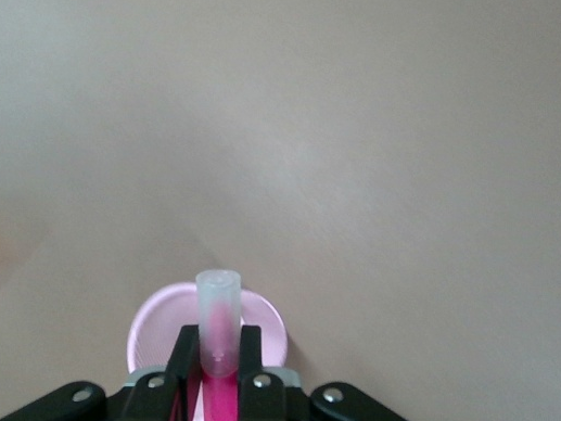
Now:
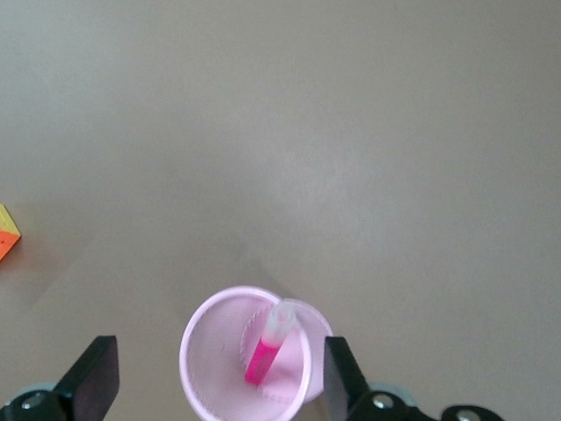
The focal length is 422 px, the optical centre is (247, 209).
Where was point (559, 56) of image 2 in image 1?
[496, 48]
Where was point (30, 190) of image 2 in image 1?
out of view
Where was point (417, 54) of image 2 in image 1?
[363, 44]
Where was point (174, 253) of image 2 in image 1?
[129, 247]
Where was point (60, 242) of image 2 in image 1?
[15, 238]
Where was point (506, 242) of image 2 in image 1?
[445, 231]
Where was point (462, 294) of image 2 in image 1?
[404, 282]
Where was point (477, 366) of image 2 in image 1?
[417, 350]
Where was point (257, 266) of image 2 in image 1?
[210, 258]
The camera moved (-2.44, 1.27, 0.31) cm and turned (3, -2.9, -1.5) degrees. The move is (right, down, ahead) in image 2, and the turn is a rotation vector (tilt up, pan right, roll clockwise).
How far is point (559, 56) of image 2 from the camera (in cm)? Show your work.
In image 1: (496, 48)
Lens distortion: small
With the camera's turn undone = (496, 48) rotated by (-3, 2.9, 1.5) degrees = (525, 75)
Parallax in x = 525 - 559 = -34 px
Pixels from centre = 525 - 247 = 278 px
Depth = (focal length · move right - pixels from centre · move ahead) / parallax = (422 · (-2.44) - 278 · 0.31) / (-34) = (-1029.68 - 86.18) / (-34) = -1115.86 / (-34) = 32.8 cm
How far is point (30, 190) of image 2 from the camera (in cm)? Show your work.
In image 1: out of view, so can't triangulate
Depth by eye ≈ 51.3 cm
